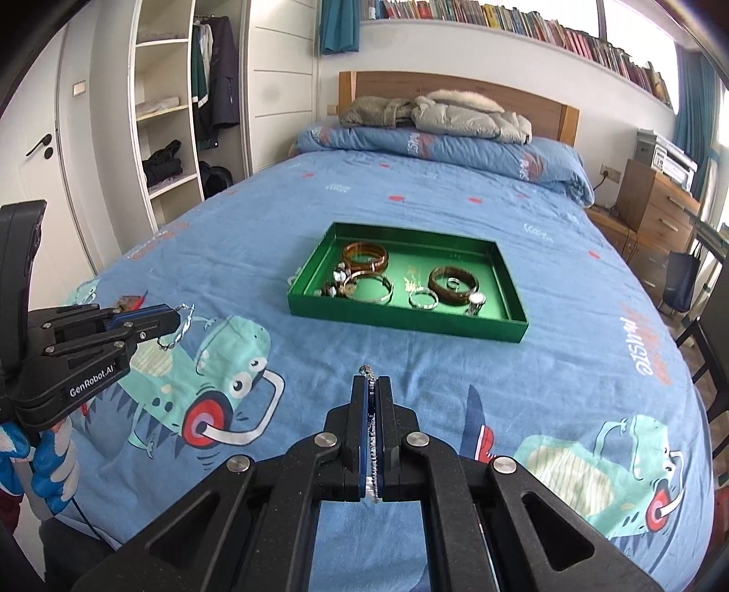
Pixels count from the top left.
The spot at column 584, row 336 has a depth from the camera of 0.334 m.
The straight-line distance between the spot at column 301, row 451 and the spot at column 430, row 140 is 1.389 m.
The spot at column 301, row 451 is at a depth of 0.071 m.
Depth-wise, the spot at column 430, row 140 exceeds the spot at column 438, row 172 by 0.150 m.
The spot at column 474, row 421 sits 0.245 m from the camera.
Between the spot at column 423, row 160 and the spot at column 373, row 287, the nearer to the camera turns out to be the spot at column 373, row 287.
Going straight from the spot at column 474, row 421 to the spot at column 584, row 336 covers 0.250 m.
